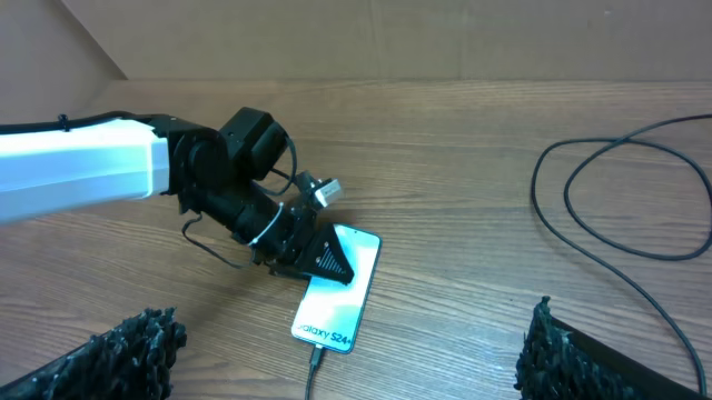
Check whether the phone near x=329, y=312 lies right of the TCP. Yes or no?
No.
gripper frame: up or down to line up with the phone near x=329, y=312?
Down.
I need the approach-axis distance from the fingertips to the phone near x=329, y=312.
Approx. 0.280 meters.
